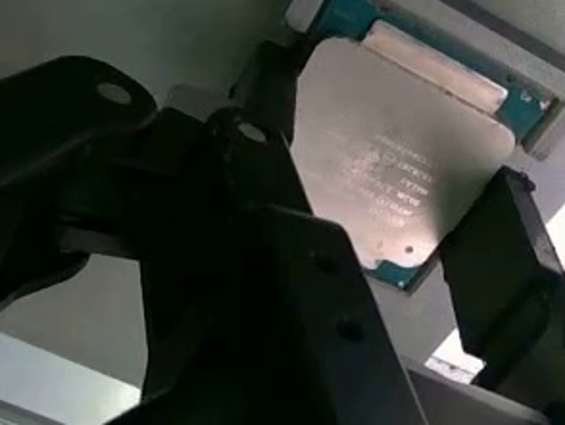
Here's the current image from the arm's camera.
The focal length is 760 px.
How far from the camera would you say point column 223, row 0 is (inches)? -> That's 5.8 inches.
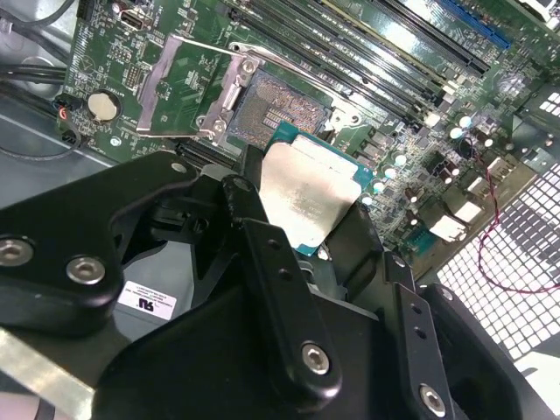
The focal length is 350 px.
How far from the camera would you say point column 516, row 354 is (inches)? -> That's 7.5 inches.
